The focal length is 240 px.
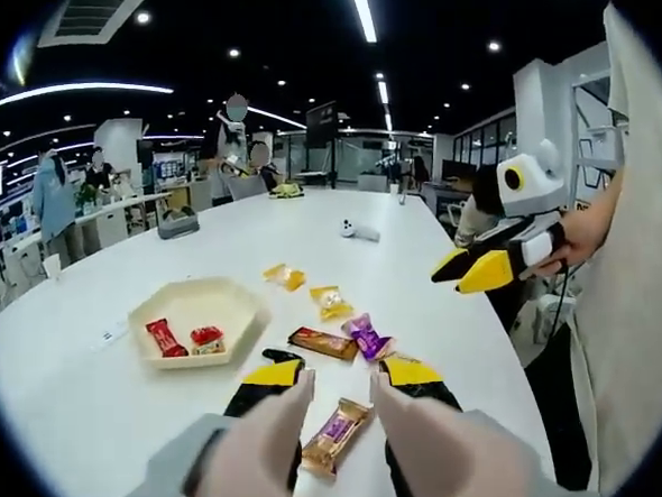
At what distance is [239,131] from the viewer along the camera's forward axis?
1.50m

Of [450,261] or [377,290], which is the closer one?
[450,261]

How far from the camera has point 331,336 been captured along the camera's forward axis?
28.6 cm

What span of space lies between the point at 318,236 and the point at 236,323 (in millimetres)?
447

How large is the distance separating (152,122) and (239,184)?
5168 millimetres

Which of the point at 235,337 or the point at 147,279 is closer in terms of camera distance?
the point at 235,337

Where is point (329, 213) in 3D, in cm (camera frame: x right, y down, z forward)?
(-0.8, -15.4, 104.4)

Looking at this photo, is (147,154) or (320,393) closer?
(320,393)

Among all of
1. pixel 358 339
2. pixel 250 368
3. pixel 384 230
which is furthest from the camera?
pixel 384 230

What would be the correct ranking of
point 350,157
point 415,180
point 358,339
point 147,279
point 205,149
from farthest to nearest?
point 350,157, point 415,180, point 205,149, point 147,279, point 358,339

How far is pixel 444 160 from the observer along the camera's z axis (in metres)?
3.22

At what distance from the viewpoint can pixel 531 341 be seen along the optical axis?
1.05 meters

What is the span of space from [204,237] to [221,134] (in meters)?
1.10

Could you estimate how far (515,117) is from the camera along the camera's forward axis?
9.031 ft

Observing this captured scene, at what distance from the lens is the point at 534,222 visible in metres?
0.17

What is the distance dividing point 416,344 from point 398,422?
0.24 meters

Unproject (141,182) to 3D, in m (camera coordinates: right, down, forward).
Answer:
(-2.900, -1.017, 2.666)

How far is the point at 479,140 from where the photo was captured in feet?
14.67

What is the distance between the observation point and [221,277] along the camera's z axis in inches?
15.05

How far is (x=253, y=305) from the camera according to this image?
33.9 cm

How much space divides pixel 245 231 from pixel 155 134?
19.224ft

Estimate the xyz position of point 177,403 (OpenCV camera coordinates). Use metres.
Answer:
(-0.165, 0.164, 0.172)

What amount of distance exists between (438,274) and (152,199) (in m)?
3.20
